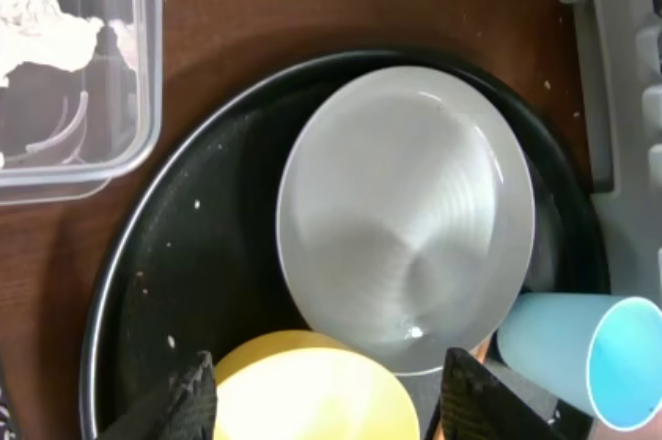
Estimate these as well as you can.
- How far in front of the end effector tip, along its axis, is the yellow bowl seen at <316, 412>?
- 13 cm or so.
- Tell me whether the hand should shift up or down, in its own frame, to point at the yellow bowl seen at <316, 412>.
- You'd move down.
